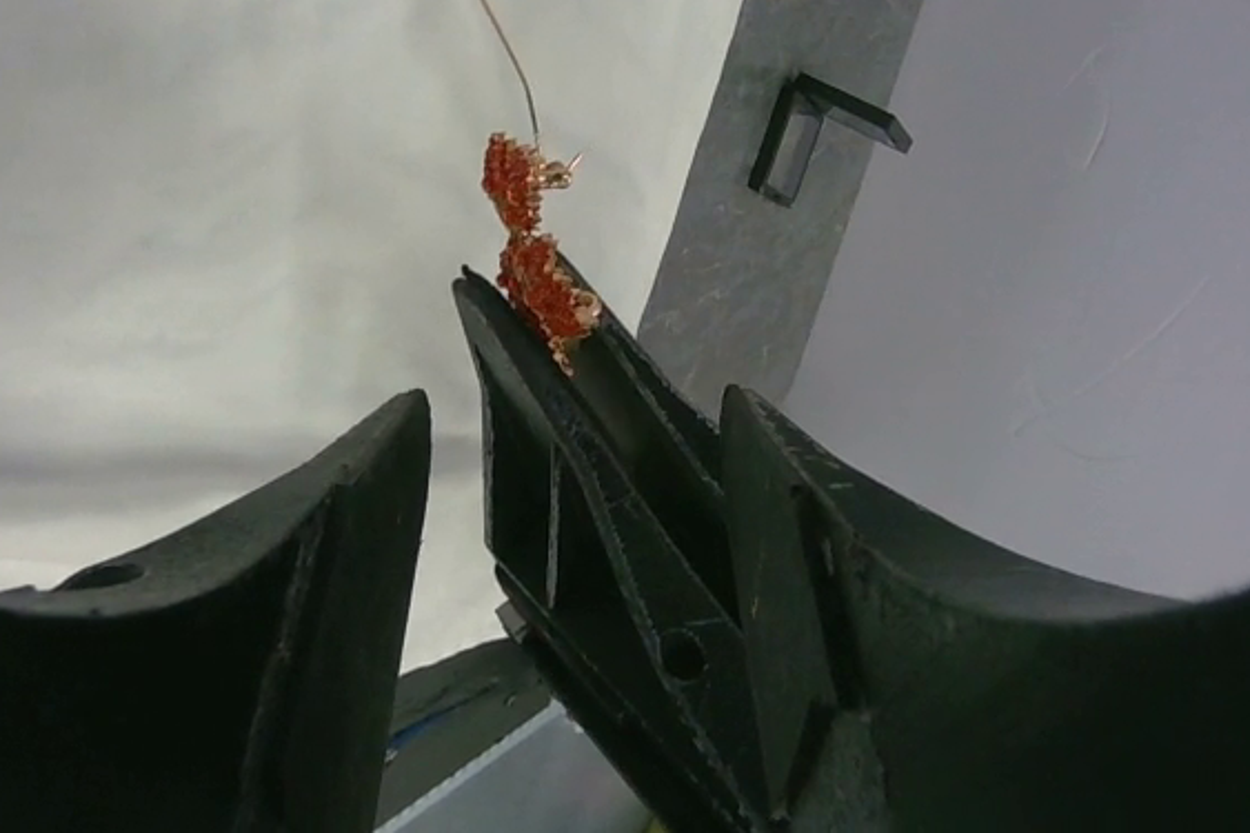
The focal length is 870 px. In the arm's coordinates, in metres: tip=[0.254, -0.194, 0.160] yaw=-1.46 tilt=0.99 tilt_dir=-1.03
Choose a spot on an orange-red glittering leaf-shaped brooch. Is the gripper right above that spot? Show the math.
Orange-red glittering leaf-shaped brooch: pixel (558, 309)
Where the gripper would land: (117, 210)
Gap right in the image ≈ 0.014 m
Gap up in the image ≈ 0.009 m, ignoring height (the point only appears below the landing spot because of the viewpoint)
Image right, in the arm's axes = (cos(yaw), sin(yaw)) = (cos(-1.46), sin(-1.46)) = (0.111, -0.994)
Image up, in the arm's axes = (-sin(yaw), cos(yaw)) = (0.994, 0.111)
Move = gap right · image right + gap up · image up = 0.014 · (0.111, -0.994) + 0.009 · (0.994, 0.111) = (0.010, -0.013) m
New position = tip + move = (0.254, -0.194) + (0.010, -0.013) = (0.264, -0.207) m
Length of the move = √(0.010² + (-0.013)²) = 0.016 m
Lined up (within 0.02 m)? 0.016 < 0.02, so yes
